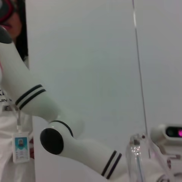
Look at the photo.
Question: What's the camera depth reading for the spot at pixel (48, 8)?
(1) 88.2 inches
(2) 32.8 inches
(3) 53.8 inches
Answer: (2)

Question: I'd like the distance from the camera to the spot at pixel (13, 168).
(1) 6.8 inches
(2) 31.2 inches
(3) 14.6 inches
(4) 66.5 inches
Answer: (2)

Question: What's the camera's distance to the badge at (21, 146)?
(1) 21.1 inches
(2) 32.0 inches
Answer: (2)

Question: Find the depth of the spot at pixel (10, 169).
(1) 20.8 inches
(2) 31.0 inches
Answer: (2)

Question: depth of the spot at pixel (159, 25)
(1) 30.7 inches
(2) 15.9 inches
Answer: (1)

